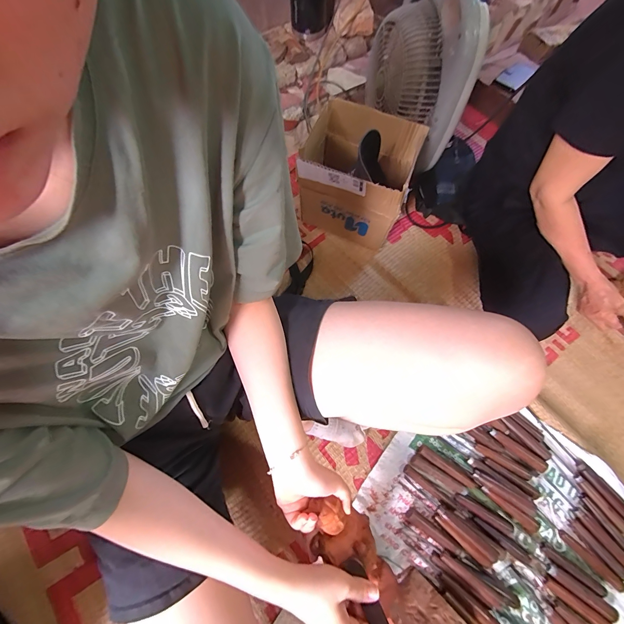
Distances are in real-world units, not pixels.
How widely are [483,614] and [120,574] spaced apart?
541mm

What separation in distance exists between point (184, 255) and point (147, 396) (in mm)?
170

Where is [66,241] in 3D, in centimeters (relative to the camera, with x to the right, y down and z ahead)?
(-15.5, -4.5, 19.1)

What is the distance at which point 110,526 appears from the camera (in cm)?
28.9

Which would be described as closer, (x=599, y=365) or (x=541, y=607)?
(x=541, y=607)

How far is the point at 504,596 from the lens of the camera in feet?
1.629

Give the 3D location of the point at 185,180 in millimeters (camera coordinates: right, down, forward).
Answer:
(-92, -95, 220)

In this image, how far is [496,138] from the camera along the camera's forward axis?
71.6cm

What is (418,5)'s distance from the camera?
2.097 ft

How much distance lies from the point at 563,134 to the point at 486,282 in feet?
1.145

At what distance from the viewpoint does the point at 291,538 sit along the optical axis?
0.529 m

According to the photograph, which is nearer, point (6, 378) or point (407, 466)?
point (6, 378)

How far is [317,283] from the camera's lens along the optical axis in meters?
0.770

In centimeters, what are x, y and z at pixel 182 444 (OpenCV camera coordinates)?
(-16.4, 16.8, 38.4)

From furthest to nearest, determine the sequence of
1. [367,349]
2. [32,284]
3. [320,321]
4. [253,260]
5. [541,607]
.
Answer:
[541,607] > [320,321] > [367,349] > [253,260] > [32,284]

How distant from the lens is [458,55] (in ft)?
1.932

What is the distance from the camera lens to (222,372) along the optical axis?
0.396 metres

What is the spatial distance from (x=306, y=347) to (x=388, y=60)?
73.3cm

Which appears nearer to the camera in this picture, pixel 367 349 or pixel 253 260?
pixel 253 260

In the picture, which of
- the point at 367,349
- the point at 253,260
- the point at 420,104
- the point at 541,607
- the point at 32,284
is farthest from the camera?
the point at 420,104

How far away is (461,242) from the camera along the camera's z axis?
81.9 cm

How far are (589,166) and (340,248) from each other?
502 mm

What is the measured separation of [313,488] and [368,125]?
69.4cm
